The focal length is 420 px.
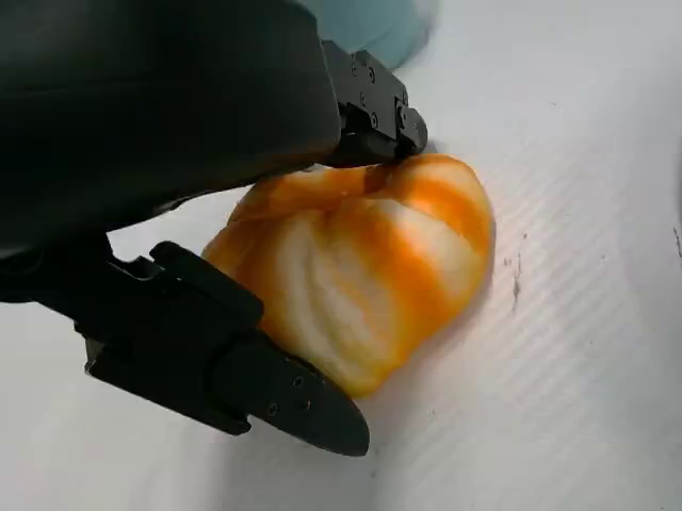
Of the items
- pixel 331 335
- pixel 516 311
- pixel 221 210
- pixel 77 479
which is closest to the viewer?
pixel 331 335

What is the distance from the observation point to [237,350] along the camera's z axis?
8.9 cm

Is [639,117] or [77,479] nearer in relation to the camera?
[639,117]

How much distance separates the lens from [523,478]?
10.8cm

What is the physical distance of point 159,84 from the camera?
6.0 cm

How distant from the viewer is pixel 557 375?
11.7 centimetres

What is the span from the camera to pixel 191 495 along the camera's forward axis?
15.1 centimetres

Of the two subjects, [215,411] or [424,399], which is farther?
[424,399]

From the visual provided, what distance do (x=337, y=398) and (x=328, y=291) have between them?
2.8cm

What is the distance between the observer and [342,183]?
5.71 inches

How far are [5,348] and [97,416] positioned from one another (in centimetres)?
13.0

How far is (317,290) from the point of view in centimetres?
11.4

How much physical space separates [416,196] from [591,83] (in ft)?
0.312

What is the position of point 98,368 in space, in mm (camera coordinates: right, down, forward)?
(-45, 20, 76)

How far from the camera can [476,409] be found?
0.122m

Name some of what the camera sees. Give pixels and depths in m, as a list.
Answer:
- orange-and-white striped bread (369, 261): 0.121 m

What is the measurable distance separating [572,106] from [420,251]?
0.317ft

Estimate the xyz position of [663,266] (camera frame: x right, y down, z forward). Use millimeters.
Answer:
(90, 3, 119)
